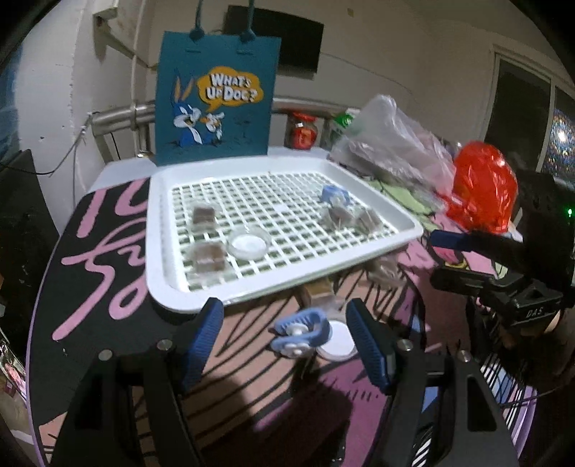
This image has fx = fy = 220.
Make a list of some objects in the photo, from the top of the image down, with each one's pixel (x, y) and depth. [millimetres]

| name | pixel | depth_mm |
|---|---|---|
| teal gift bag | [214, 93] | 368 |
| red lidded jar | [301, 133] | 543 |
| clear plastic bag | [381, 137] | 436 |
| white plastic tray | [280, 195] | 309 |
| brown wrapped candy | [203, 216] | 221 |
| brown wrapped candy | [336, 217] | 253 |
| brown wrapped candy | [368, 221] | 256 |
| white round lid | [249, 243] | 215 |
| brown wrapped candy | [208, 257] | 173 |
| clear plastic bag | [385, 271] | 204 |
| blue plastic clip | [302, 331] | 146 |
| white round lid | [340, 346] | 153 |

